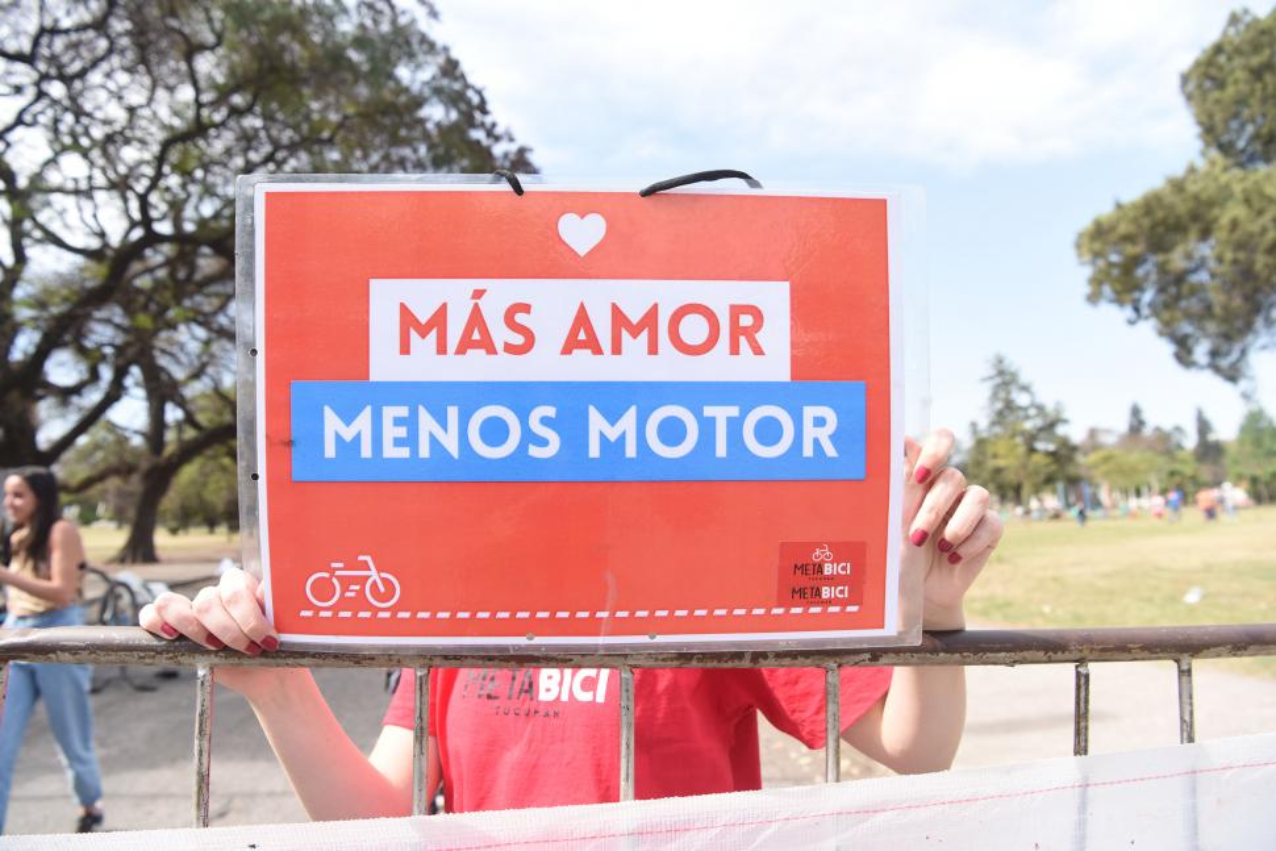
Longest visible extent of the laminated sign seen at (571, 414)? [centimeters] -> Around 40.8 cm
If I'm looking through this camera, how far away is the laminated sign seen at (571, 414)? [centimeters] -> Around 72.4 cm
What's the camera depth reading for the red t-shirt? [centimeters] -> Around 90.6 cm
